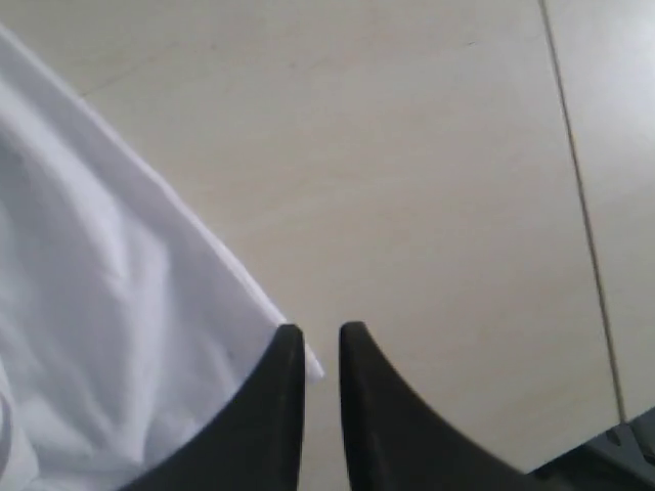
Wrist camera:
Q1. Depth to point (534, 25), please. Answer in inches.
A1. 13.8 in.

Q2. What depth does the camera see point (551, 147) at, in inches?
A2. 14.1 in.

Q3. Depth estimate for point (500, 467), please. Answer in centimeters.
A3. 6.4 cm.

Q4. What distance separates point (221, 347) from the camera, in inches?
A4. 10.9 in.

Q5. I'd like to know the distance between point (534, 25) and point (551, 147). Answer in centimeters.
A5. 8.5 cm.

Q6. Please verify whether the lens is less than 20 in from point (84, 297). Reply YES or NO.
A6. YES.

